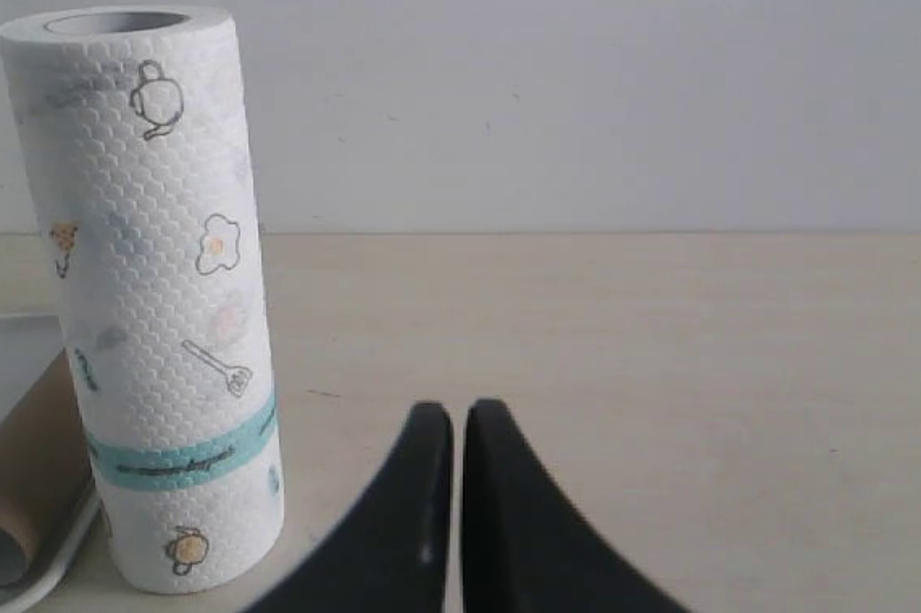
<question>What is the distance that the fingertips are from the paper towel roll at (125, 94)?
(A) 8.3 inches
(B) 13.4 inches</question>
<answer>A</answer>
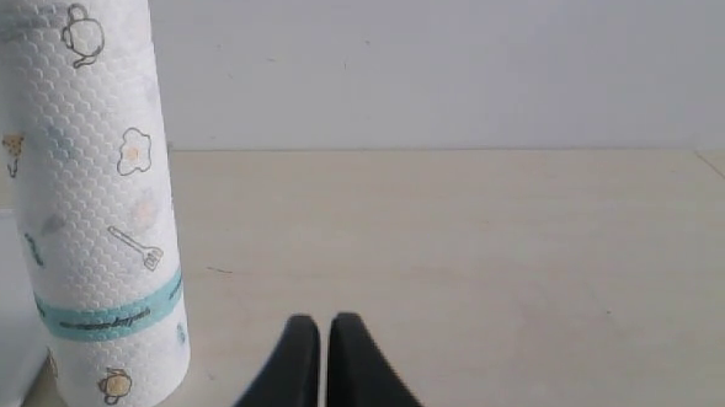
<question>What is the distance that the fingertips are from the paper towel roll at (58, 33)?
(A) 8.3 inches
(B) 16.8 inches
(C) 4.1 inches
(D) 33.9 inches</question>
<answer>A</answer>
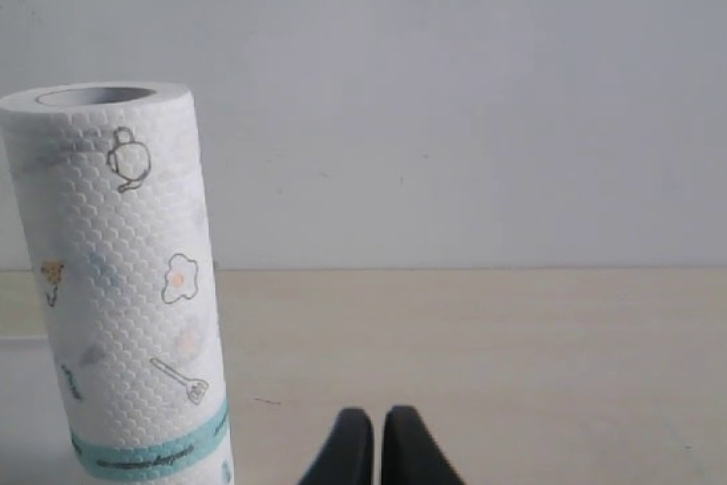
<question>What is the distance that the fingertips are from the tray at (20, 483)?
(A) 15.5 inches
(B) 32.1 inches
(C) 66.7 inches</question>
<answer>A</answer>
